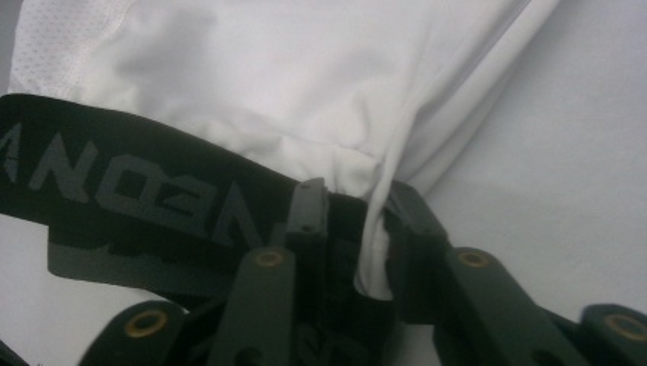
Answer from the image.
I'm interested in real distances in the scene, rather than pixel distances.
The direct distance between the spot at pixel [244, 134] and the spot at pixel [298, 211] works out to 0.055 metres.
How much farther the spot at pixel [244, 134] is than the spot at pixel [383, 191] from the camera: 0.031 metres.
In camera coordinates, the spot at pixel [395, 125] has a depth of 0.101 metres.
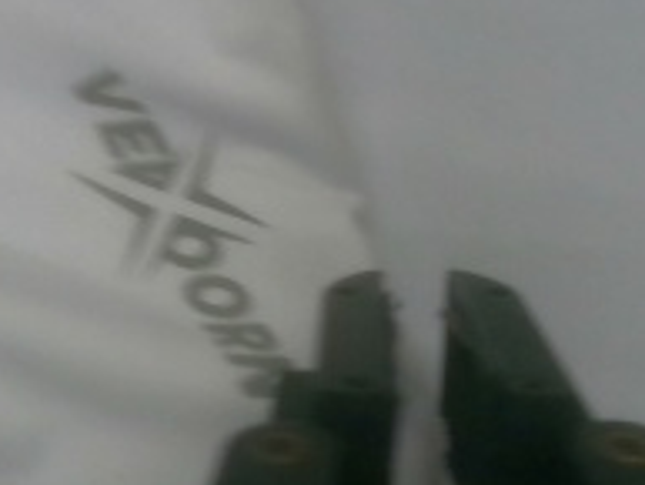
The direct distance between the spot at pixel [385, 175] and the spot at pixel [88, 299] works out to 0.060 metres.
In camera coordinates, the spot at pixel [385, 175] has a depth of 0.136 metres.
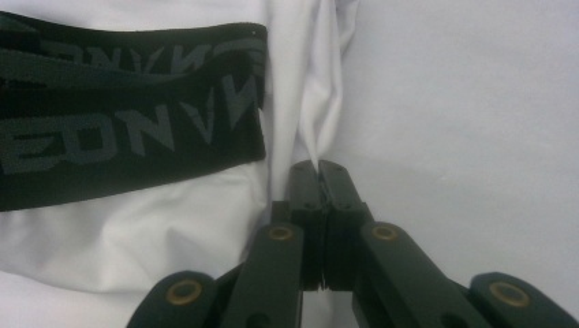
The direct distance between the spot at pixel [90, 182] and the spot at pixel [208, 145] works out to 0.047 metres.
In camera coordinates, the spot at pixel [90, 182] has a depth of 0.111 metres.
